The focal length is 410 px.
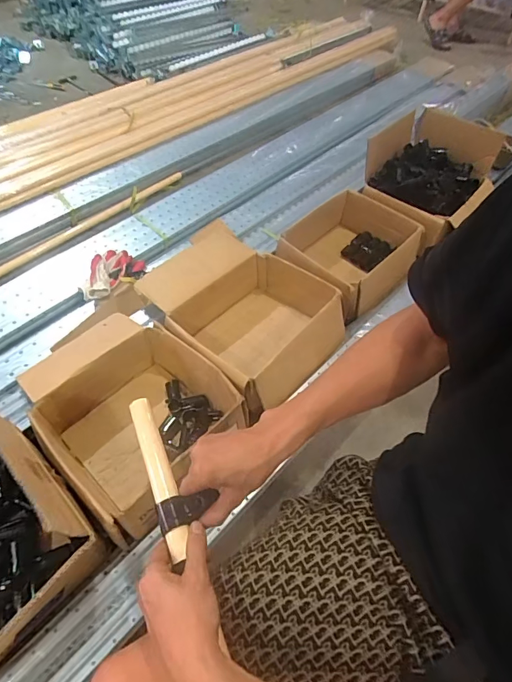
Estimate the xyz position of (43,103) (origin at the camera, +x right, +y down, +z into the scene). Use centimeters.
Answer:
(-101.3, -113.5, 186.6)

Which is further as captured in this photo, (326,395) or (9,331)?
(9,331)

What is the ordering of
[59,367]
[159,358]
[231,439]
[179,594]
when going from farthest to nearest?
[159,358] → [59,367] → [231,439] → [179,594]

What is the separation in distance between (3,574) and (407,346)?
0.712 meters

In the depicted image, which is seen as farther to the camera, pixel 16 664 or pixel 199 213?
pixel 199 213

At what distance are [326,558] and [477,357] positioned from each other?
0.838 feet

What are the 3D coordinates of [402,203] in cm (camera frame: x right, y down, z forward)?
(44.1, -41.9, 123.0)

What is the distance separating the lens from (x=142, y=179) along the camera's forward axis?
56.91 inches

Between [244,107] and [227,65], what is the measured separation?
1.514ft

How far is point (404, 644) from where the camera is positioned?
0.410 metres

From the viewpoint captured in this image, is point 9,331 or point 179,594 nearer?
point 179,594

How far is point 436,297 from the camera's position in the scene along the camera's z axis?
1.222 ft

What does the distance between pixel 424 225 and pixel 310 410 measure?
3.076 ft

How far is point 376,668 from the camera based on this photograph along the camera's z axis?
40.8 cm

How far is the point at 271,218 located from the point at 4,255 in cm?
85.1

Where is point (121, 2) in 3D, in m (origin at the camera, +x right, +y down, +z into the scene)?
(-0.757, -1.904, 2.168)

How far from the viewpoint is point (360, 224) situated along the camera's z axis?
1.275 meters

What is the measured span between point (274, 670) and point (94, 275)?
974 millimetres

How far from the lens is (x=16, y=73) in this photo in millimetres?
1991

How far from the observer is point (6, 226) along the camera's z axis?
122.4cm

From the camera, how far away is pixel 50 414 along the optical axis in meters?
0.829

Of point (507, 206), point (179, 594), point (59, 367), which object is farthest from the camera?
point (59, 367)

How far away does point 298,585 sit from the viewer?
1.392 feet
